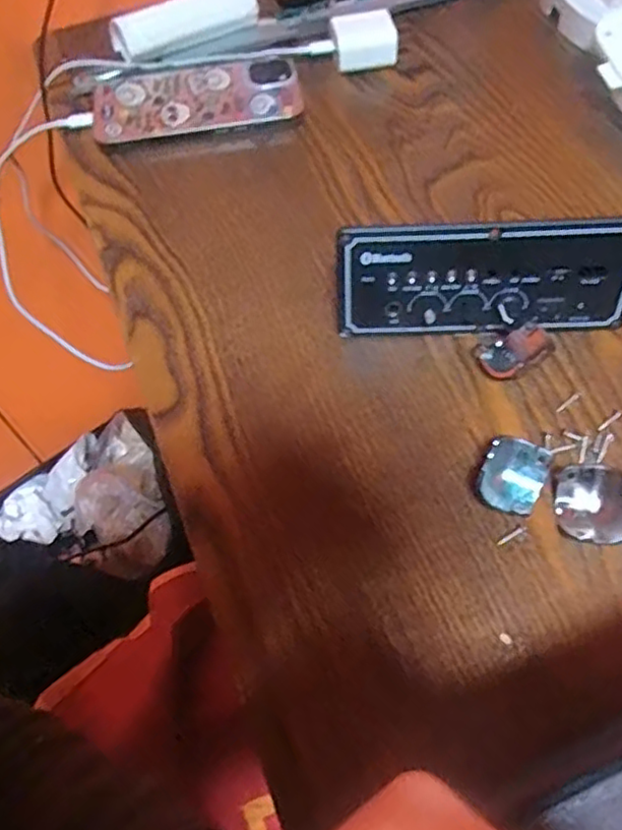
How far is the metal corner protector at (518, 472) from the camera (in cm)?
30.2
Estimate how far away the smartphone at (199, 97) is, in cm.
45.4
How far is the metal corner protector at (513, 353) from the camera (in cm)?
34.0
